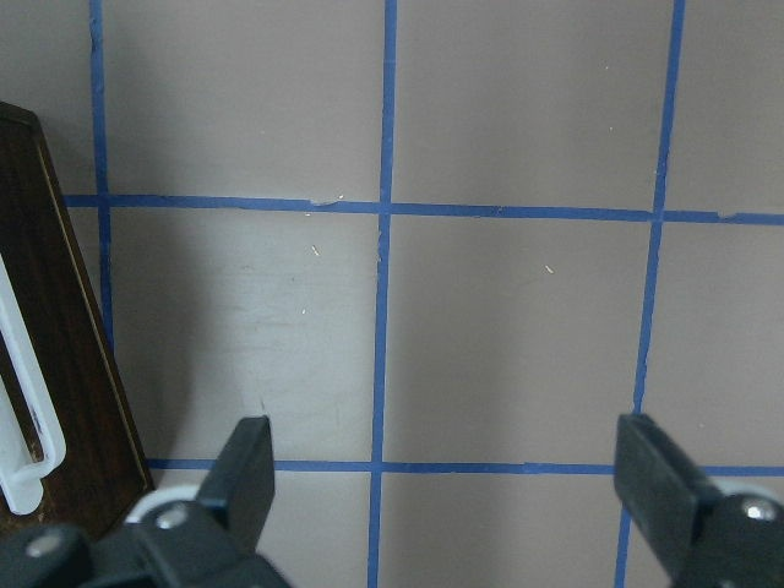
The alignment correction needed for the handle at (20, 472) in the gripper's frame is 24.0 cm to the left and 10.2 cm down.
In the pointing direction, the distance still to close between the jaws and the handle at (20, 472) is 15.4 cm.
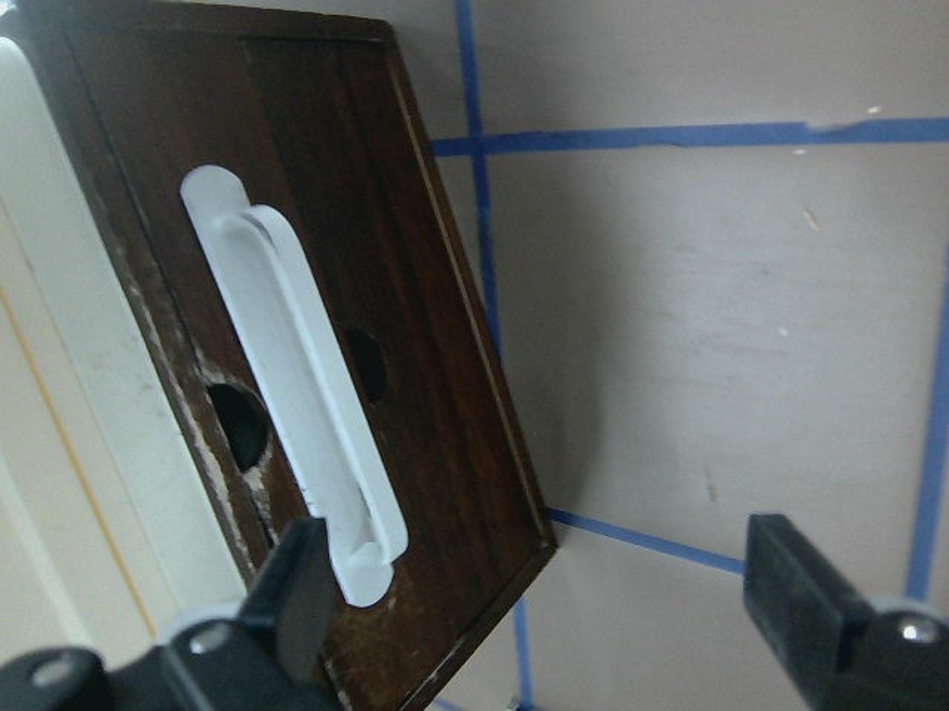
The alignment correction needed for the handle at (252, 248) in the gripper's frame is 10.9 cm to the left and 5.5 cm up.
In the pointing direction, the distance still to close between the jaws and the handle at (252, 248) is 13.3 cm.
